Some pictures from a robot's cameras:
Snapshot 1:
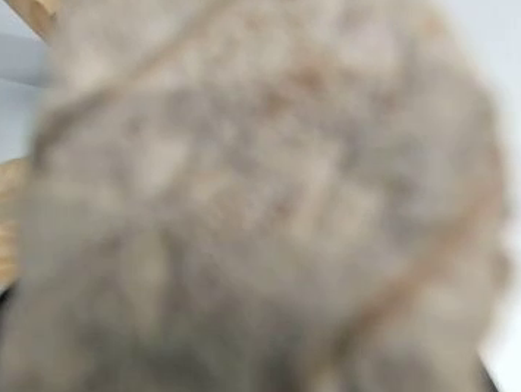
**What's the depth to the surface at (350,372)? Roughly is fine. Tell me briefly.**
The camera depth at the surface at (350,372) is 59 mm.

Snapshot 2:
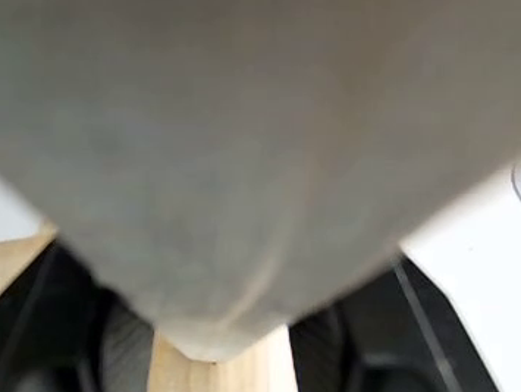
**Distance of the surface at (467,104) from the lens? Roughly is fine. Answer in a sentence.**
The camera sees the surface at (467,104) at a depth of 39 mm.

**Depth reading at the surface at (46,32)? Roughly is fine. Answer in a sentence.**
Along the camera's viewing axis, the surface at (46,32) is 32 mm out.

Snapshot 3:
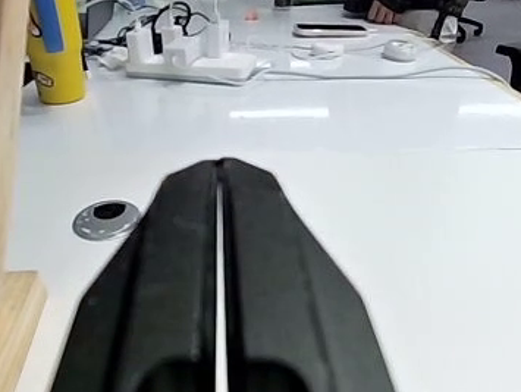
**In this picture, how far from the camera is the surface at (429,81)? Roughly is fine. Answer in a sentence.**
The range from the camera to the surface at (429,81) is 757 mm.

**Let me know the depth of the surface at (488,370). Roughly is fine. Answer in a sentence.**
By my estimate, the surface at (488,370) is 290 mm from the camera.

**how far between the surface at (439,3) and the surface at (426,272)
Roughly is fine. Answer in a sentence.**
From the surface at (439,3) to the surface at (426,272) it is 964 mm.

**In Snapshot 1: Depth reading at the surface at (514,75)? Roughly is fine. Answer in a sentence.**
Looking through the camera, the surface at (514,75) is about 274 mm away.

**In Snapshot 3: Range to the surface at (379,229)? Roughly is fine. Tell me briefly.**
The surface at (379,229) sits 404 mm from the camera.

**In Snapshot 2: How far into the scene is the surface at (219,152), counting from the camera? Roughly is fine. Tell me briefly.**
The surface at (219,152) sits 41 mm from the camera.

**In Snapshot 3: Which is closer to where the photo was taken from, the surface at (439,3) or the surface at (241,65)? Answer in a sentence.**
Measured from the camera, the closer of the surface at (439,3) and the surface at (241,65) is the surface at (241,65).

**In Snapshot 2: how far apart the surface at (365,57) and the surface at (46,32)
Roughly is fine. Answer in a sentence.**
From the surface at (365,57) to the surface at (46,32) it is 25 mm.

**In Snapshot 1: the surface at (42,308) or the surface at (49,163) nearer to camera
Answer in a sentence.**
Checking the surface at (42,308) against the surface at (49,163), the one with less depth is the surface at (42,308).

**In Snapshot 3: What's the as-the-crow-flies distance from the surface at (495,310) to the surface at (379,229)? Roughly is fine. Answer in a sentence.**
The segment joining the surface at (495,310) and the surface at (379,229) has a length of 103 mm.

